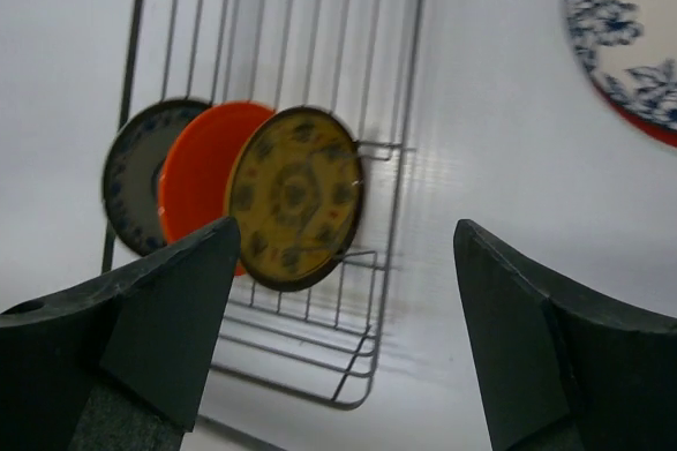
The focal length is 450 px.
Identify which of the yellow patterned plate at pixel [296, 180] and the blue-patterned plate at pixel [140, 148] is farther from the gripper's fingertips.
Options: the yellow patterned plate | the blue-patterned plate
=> the blue-patterned plate
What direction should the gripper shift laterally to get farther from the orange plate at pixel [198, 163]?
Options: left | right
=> right
